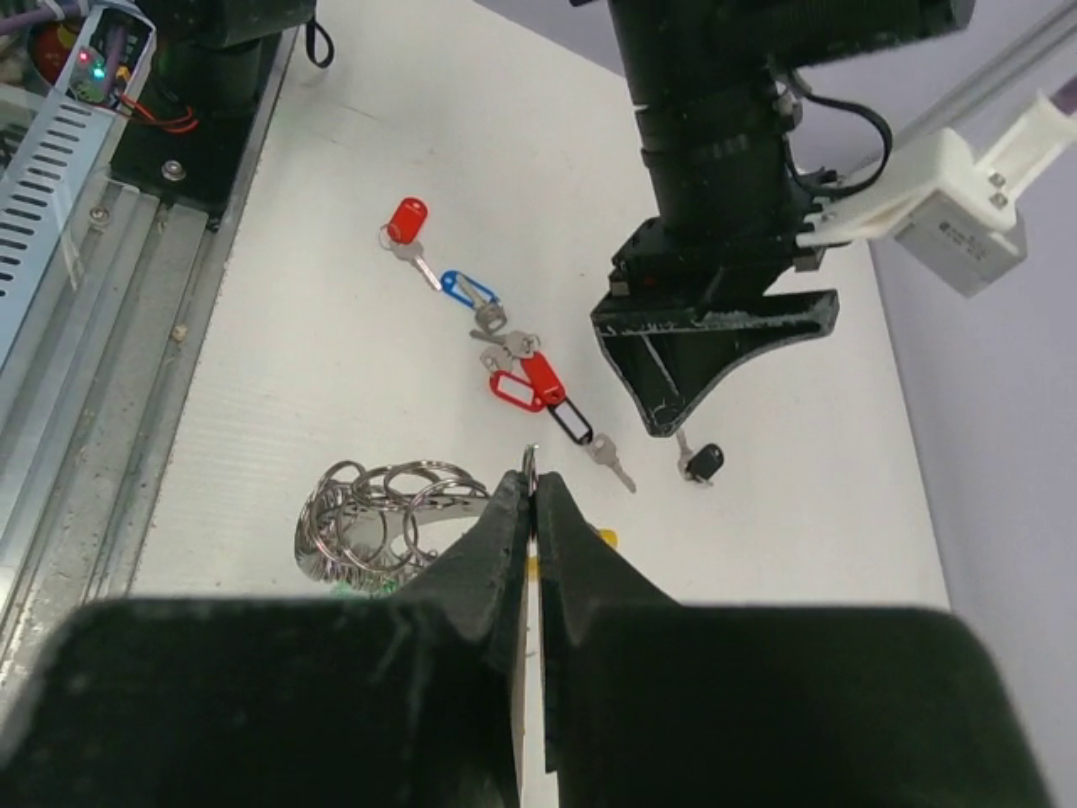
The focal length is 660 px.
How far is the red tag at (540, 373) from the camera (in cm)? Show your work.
True span ~ 4.1 cm
Opposite edges: (530, 358), (558, 402)
Apparent span = sqrt((558 - 530)**2 + (402 - 358)**2) = 52 px
Distance = focal length * true span / apparent span = 660 * 4.1 / 52 = 52.0 cm
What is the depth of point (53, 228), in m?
0.391
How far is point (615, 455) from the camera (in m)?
0.519
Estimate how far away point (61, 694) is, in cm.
3.1
